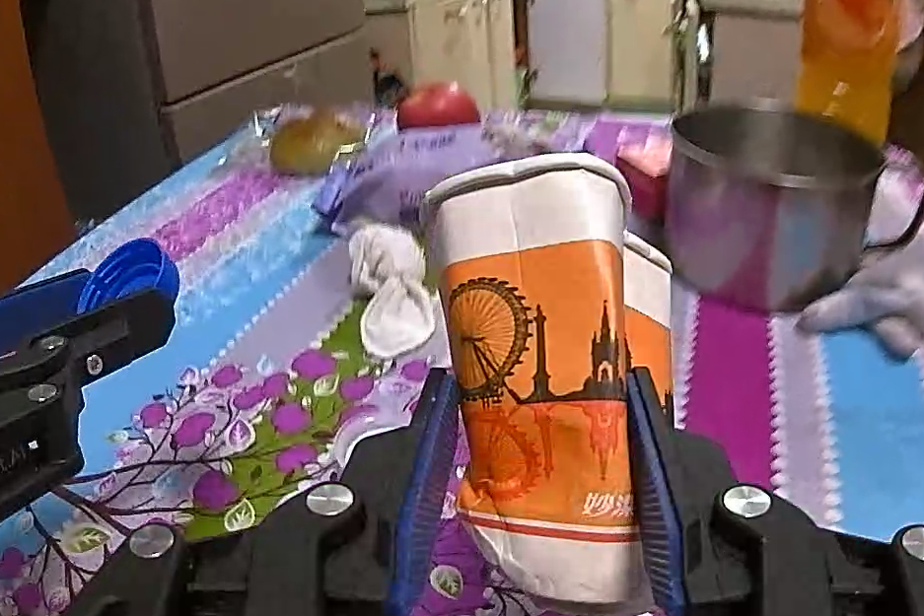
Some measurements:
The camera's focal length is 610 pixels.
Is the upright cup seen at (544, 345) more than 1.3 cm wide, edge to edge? Yes
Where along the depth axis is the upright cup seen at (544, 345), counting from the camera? 10.6 cm
